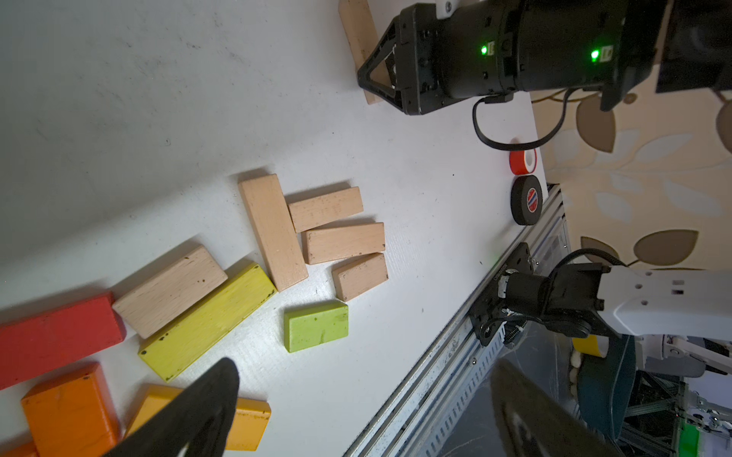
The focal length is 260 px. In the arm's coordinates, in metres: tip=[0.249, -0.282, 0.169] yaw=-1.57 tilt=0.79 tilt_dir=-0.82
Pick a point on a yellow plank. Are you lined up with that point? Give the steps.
Yellow plank: at (174, 348)
Where the gripper would land, going straight down: (263, 300)
Gap right in the picture ~ -0.057 m
Gap up in the picture ~ -0.023 m
Picture right, in the arm's axes = (cos(yaw), sin(yaw)) = (cos(-1.57), sin(-1.57)) = (0.001, -1.000)
Picture up, in the arm's axes = (-sin(yaw), cos(yaw)) = (1.000, 0.001)
Move = gap right * picture right + gap up * picture up = -0.057 * (0.001, -1.000) + (-0.023) * (1.000, 0.001) = (-0.023, 0.057) m
Goal = tip + move = (0.249, -0.282) + (-0.023, 0.057) = (0.226, -0.225) m
Distance to move = sqrt((-0.023)**2 + 0.057**2) = 0.061 m
Lined up (within 0.02 m)? 0.061 >= 0.02, so no
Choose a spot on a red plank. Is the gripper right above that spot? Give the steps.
Red plank: at (82, 324)
Where the gripper would land, going straight down: (263, 300)
Gap right in the picture ~ -0.101 m
Gap up in the picture ~ 0.001 m
Picture right, in the arm's axes = (cos(yaw), sin(yaw)) = (cos(-1.57), sin(-1.57)) = (0.001, -1.000)
Picture up, in the arm's axes = (-sin(yaw), cos(yaw)) = (1.000, 0.001)
Move = gap right * picture right + gap up * picture up = -0.101 * (0.001, -1.000) + 0.001 * (1.000, 0.001) = (0.001, 0.101) m
Goal = tip + move = (0.249, -0.282) + (0.001, 0.101) = (0.250, -0.181) m
Distance to move = sqrt(0.001**2 + 0.101**2) = 0.101 m
Lined up (within 0.02 m)? 0.101 >= 0.02, so no
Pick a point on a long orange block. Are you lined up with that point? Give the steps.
Long orange block: at (67, 405)
Where the gripper would land, going straight down: (263, 300)
Gap right in the picture ~ -0.106 m
Gap up in the picture ~ -0.042 m
Picture right, in the arm's axes = (cos(yaw), sin(yaw)) = (cos(-1.57), sin(-1.57)) = (0.001, -1.000)
Picture up, in the arm's axes = (-sin(yaw), cos(yaw)) = (1.000, 0.001)
Move = gap right * picture right + gap up * picture up = -0.106 * (0.001, -1.000) + (-0.042) * (1.000, 0.001) = (-0.042, 0.106) m
Goal = tip + move = (0.249, -0.282) + (-0.042, 0.106) = (0.207, -0.176) m
Distance to move = sqrt((-0.042)**2 + 0.106**2) = 0.114 m
Lined up (within 0.02 m)? 0.114 >= 0.02, so no
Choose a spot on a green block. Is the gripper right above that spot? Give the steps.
Green block: at (316, 326)
Where the gripper would land, going straight down: (263, 300)
Gap right in the picture ~ 0.047 m
Gap up in the picture ~ -0.028 m
Picture right, in the arm's axes = (cos(yaw), sin(yaw)) = (cos(-1.57), sin(-1.57)) = (0.001, -1.000)
Picture up, in the arm's axes = (-sin(yaw), cos(yaw)) = (1.000, 0.001)
Move = gap right * picture right + gap up * picture up = 0.047 * (0.001, -1.000) + (-0.028) * (1.000, 0.001) = (-0.028, -0.047) m
Goal = tip + move = (0.249, -0.282) + (-0.028, -0.047) = (0.221, -0.329) m
Distance to move = sqrt((-0.028)**2 + (-0.047)**2) = 0.055 m
Lined up (within 0.02 m)? 0.055 >= 0.02, so no
